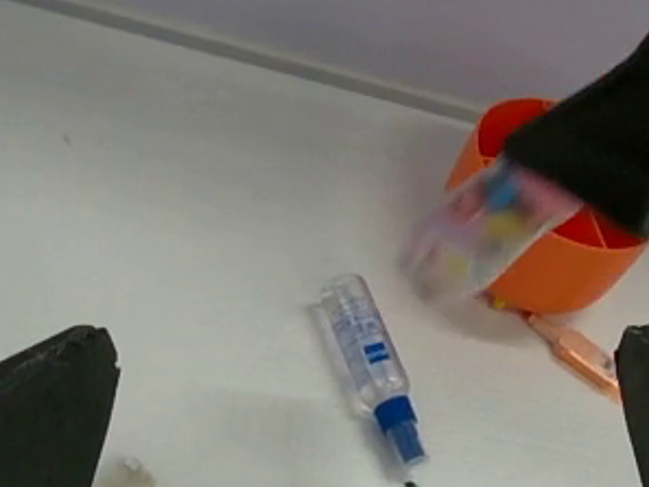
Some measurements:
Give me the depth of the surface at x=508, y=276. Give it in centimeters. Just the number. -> 57.5
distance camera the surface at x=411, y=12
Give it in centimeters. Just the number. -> 72.0
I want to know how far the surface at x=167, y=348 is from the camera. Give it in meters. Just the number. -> 0.509
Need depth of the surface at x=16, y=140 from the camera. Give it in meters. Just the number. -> 0.579
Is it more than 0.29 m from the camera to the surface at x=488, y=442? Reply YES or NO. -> YES.
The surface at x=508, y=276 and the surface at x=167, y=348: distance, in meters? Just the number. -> 0.230
